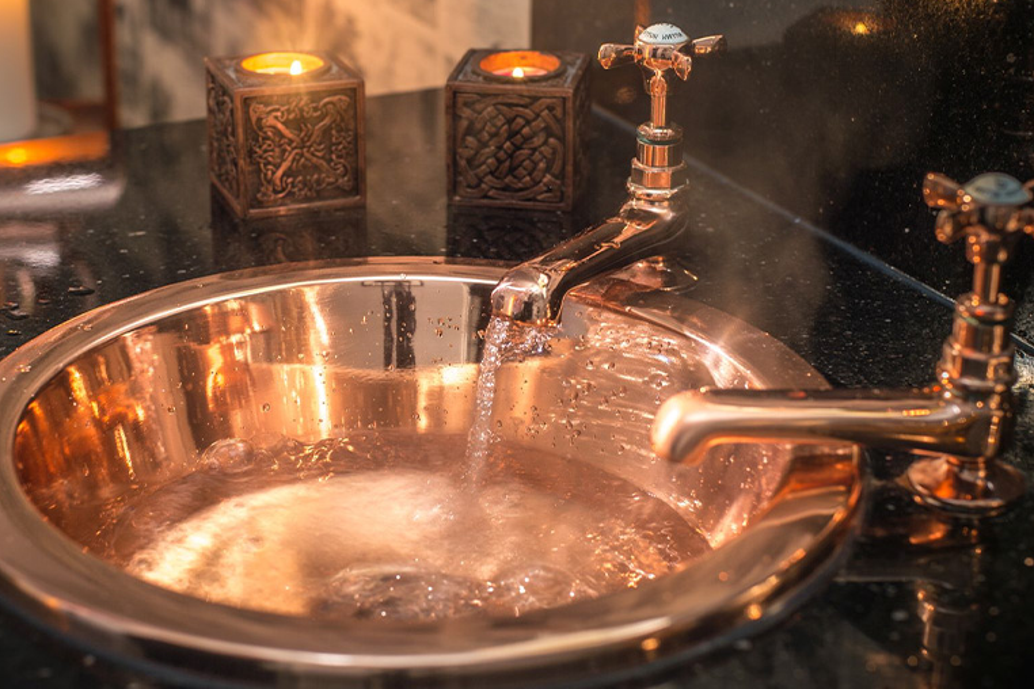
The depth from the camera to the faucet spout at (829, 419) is 29 inches.
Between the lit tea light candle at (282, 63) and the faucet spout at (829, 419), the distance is 15 inches.
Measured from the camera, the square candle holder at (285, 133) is 38 inches away.
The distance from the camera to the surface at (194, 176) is 41 inches.
